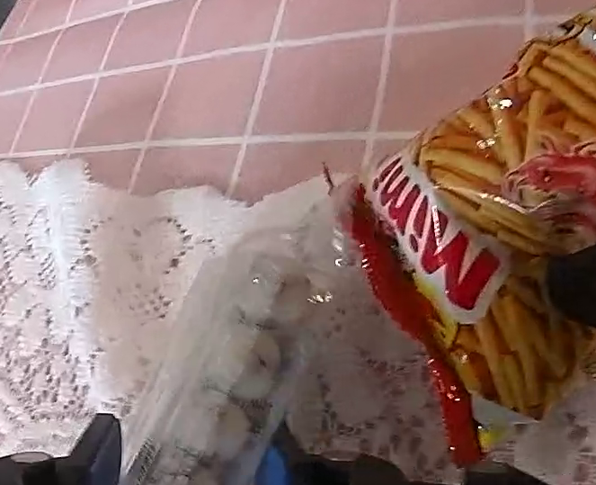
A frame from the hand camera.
For this image, determine the depth of the spot at pixel column 155, row 238. Measure in cm. Tell me briefly.
Estimated at 19.6 cm.
Q: distance between the spot at pixel column 55, row 309 and the spot at pixel column 23, row 356, in cm? Tell me briefly.
Approximately 2.0 cm.
distance from camera to the spot at pixel column 569, row 461, in cm? Tell me briefly.
Maybe 11.9 cm.
depth of the spot at pixel column 146, row 13
Measure in cm. Tell me briefly.
Roughly 25.6 cm from the viewpoint.
From where the camera sits, does the spot at pixel column 23, row 356 lie nearer than the spot at pixel column 94, row 116? Answer yes or no.
yes
